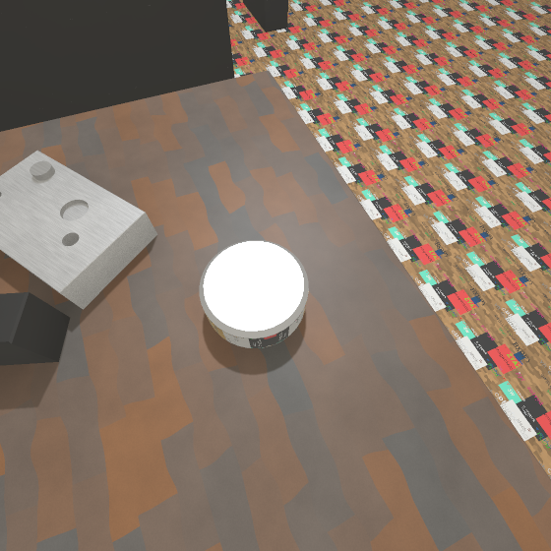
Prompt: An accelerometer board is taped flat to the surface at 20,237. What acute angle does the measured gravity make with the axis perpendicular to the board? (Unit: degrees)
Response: 0°

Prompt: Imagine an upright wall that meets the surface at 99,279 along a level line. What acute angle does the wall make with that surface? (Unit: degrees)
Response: 0°

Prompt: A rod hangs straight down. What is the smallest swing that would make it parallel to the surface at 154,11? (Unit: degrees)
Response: 0°

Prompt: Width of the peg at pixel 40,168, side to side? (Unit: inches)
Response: 0.7 in

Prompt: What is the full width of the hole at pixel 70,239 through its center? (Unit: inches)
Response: 0.5 in

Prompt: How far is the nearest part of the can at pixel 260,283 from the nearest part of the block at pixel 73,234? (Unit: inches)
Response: 3.0 in

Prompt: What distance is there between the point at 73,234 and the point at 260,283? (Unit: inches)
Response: 6.6 in

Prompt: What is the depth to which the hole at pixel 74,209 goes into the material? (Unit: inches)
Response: 0.2 in

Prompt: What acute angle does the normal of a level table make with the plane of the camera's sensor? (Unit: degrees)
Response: 62°

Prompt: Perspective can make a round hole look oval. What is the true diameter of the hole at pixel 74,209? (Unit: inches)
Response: 0.9 in

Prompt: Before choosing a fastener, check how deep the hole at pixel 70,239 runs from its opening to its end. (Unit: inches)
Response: 0.5 in

